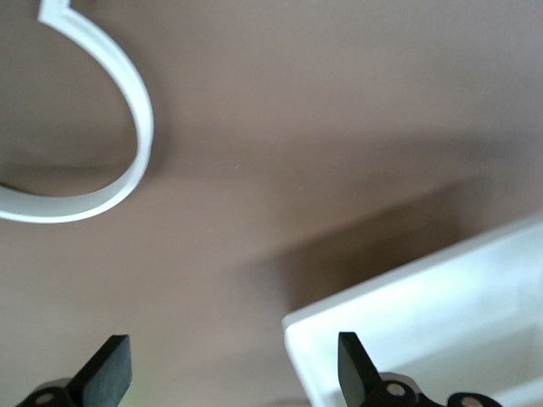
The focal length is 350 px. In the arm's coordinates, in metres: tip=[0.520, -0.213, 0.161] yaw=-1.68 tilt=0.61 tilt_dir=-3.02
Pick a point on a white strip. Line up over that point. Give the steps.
White strip: pixel (4, 203)
Spot straight below the gripper: (212, 160)
Offset right in the picture ≈ -0.162 m
Offset up in the picture ≈ -0.011 m
Picture right, in the arm's axes = (cos(yaw), sin(yaw)) = (cos(-1.68), sin(-1.68)) = (-0.109, -0.994)
Picture up, in the arm's axes = (-sin(yaw), cos(yaw)) = (0.994, -0.109)
Move = offset right · picture right + offset up · picture up = -0.162 · (-0.109, -0.994) + (-0.011) · (0.994, -0.109) = (0.007, 0.162) m
Target = tip + move = (0.520, -0.213) + (0.007, 0.162) = (0.527, -0.051) m
Length of the move = √(0.007² + 0.162²) = 0.162 m
Already lined up (within 0.02 m)? 0.162 ≥ 0.02, so no
